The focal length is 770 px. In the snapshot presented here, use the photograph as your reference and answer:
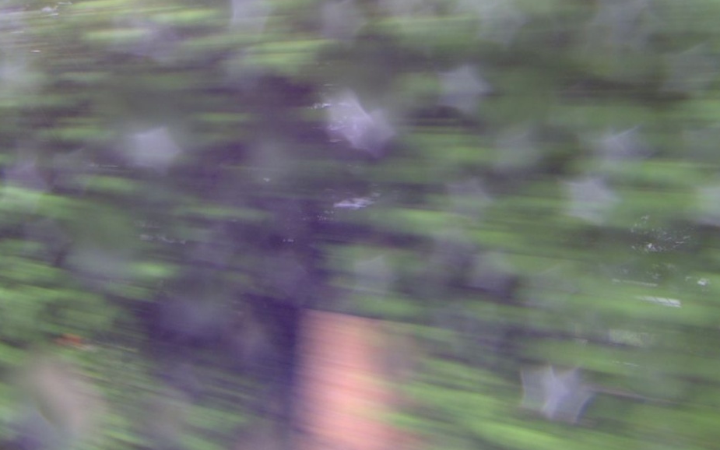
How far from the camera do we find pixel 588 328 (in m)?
2.80

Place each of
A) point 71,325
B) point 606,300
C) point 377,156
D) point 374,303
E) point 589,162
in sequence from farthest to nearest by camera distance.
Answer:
point 71,325 > point 377,156 > point 374,303 > point 589,162 > point 606,300

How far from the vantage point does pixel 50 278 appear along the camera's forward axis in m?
3.75

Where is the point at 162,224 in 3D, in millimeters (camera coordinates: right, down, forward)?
(-958, -3, 3659)

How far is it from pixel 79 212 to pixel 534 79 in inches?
89.9

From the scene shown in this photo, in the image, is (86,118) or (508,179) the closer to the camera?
(508,179)

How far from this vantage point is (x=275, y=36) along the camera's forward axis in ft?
9.54

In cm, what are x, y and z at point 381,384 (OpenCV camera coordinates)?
(9, 66, 332)

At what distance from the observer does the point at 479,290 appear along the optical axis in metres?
3.06

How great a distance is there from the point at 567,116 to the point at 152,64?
6.36ft

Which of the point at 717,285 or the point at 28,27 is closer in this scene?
the point at 717,285

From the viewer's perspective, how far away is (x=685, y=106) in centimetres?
279

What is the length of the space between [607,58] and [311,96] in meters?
1.31

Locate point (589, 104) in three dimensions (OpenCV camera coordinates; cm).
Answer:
(82, -41, 286)

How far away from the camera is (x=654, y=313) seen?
238 centimetres

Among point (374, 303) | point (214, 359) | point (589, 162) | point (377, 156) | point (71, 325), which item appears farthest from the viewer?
point (214, 359)

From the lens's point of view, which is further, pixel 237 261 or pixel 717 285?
pixel 237 261

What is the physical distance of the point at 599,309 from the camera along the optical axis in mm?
2561

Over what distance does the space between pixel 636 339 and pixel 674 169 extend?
54 cm

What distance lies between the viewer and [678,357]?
2436mm

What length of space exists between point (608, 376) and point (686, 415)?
26 cm

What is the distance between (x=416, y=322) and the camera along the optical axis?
125 inches

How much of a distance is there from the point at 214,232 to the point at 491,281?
184 centimetres
